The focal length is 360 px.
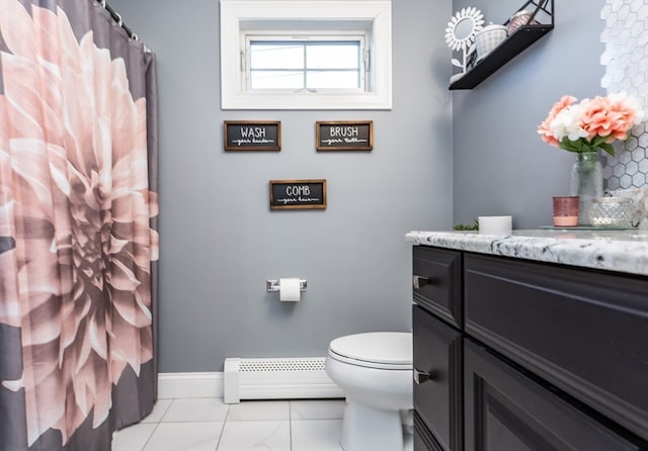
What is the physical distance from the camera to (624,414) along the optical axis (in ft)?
1.28

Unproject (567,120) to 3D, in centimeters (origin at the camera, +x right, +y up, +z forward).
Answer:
(61, 26, 91)

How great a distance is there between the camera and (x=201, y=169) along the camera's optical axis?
6.32 feet

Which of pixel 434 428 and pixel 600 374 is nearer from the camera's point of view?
pixel 600 374

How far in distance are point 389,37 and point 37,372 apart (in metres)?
2.06

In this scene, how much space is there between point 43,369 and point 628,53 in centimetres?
180

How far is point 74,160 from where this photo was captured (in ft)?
4.09

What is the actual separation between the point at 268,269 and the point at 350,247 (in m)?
0.46

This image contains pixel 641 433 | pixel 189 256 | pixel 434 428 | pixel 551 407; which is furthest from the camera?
pixel 189 256

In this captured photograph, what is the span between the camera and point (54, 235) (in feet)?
3.62

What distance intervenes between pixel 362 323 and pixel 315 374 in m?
0.37

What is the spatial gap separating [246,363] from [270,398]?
0.22 metres

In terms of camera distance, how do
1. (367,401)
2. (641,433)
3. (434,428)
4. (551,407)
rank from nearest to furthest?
(641,433) < (551,407) < (434,428) < (367,401)

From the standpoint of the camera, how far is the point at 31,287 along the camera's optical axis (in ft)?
3.42

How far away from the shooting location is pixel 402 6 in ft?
6.40

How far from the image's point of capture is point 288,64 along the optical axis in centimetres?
208

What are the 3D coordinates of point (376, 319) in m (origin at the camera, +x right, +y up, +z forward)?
(0.28, -0.51, 1.97)

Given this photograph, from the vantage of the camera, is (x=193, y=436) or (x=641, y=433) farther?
(x=193, y=436)

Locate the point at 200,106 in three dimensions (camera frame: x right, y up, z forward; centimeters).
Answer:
(-65, 63, 192)

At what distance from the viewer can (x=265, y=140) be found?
192cm

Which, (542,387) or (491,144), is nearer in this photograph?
(542,387)

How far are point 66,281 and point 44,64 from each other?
2.22ft

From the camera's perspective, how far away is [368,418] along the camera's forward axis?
144 cm
